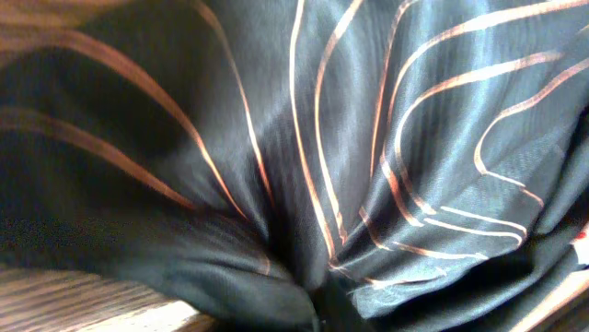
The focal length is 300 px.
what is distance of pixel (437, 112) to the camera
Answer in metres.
Its depth is about 0.072 metres.
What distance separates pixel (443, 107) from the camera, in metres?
I'd say 0.072 metres.
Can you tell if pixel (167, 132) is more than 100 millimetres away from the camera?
no
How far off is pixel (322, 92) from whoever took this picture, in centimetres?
Around 6.1 centimetres.
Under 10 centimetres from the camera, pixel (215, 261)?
yes
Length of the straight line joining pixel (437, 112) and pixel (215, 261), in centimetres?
About 6.1 centimetres apart.
